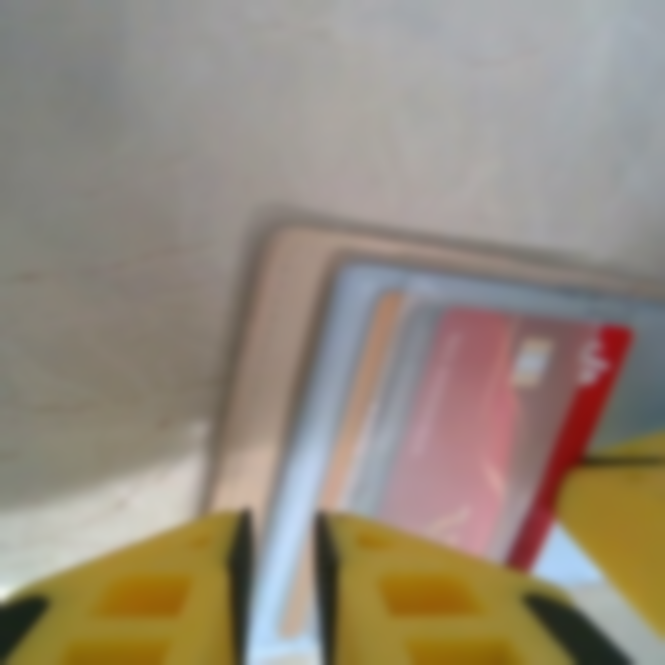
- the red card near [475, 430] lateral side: right
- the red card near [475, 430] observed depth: 12.1cm
